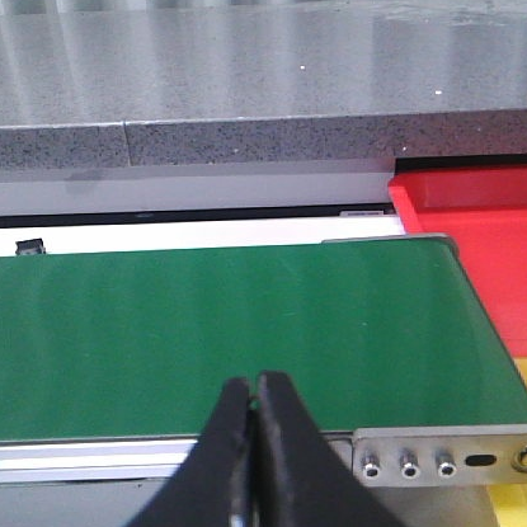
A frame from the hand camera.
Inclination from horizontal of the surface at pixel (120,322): 5 deg
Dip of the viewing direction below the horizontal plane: 36 deg
